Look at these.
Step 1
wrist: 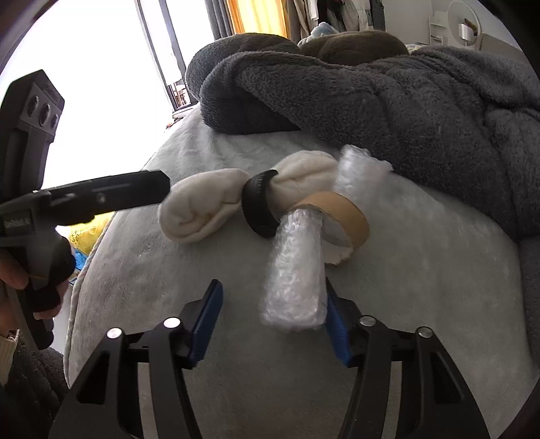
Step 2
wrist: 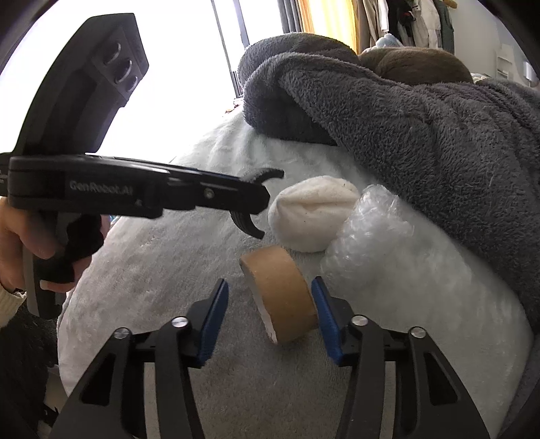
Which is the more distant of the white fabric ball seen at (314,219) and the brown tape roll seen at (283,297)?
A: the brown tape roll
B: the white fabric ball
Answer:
B
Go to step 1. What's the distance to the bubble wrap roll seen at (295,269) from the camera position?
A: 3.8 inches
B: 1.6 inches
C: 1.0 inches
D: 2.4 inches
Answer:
A
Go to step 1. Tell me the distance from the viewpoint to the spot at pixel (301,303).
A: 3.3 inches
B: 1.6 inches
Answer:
A
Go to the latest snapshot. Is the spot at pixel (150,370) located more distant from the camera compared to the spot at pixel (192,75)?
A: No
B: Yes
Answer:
A
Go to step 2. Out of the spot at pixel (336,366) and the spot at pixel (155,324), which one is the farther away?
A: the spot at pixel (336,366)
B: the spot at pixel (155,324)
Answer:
B
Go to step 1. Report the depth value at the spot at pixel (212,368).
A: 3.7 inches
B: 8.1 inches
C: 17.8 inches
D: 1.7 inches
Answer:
A
